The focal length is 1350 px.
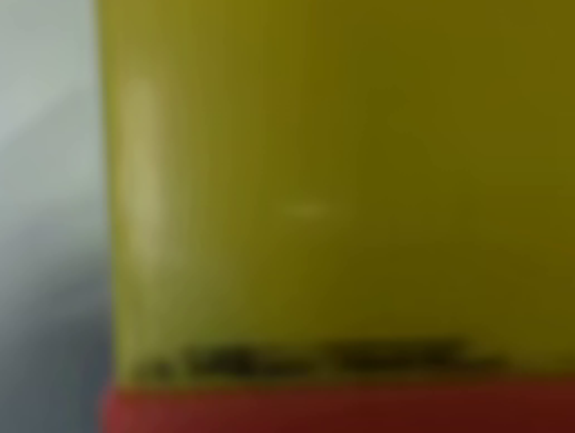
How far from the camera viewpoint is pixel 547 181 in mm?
85

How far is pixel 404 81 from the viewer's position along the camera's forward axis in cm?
8.4

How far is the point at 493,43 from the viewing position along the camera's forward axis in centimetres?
8.3

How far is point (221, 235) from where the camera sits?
8.6 cm

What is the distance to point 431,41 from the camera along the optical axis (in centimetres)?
8.3

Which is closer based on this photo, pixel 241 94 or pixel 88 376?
pixel 241 94

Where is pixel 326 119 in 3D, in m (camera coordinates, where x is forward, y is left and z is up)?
(0.084, -0.002, 0.006)

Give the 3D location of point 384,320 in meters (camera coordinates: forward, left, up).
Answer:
(0.087, -0.006, -0.007)

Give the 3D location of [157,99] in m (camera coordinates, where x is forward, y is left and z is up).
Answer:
(0.084, 0.008, 0.007)

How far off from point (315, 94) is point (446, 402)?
0.072ft

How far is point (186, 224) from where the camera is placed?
86 millimetres

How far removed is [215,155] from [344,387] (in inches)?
0.68

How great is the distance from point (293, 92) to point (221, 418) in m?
0.02

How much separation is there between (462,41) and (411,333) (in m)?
0.02

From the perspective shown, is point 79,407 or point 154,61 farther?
point 79,407

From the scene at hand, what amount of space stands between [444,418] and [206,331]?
16 mm

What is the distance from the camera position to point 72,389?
0.12m

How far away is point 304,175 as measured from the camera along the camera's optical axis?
85 millimetres

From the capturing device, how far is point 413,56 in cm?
8.3

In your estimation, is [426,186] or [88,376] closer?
[426,186]

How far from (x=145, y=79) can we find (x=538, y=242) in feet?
0.09
